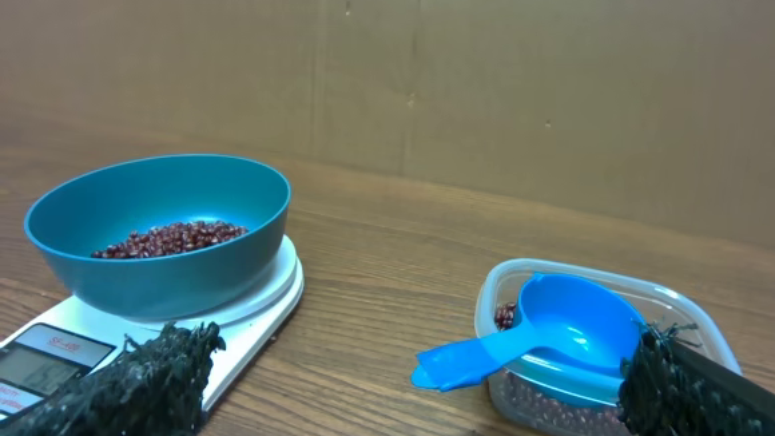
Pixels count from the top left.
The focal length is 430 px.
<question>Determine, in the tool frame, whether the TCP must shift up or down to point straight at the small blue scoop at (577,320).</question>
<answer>Down.</answer>
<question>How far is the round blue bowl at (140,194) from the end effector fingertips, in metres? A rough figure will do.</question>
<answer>0.37 m.</answer>
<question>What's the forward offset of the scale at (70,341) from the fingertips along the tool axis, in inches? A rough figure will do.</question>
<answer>6 in.</answer>
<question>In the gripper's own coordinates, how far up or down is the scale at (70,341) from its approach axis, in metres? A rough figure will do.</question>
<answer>0.14 m down.</answer>
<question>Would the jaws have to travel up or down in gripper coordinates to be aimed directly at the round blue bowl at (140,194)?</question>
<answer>Down.</answer>
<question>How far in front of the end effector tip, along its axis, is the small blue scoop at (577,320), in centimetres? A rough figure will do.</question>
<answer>18 cm.</answer>
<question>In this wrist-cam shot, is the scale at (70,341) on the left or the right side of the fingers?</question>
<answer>Left.</answer>
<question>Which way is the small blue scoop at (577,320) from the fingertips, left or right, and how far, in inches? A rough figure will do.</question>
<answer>4 in to the right.</answer>
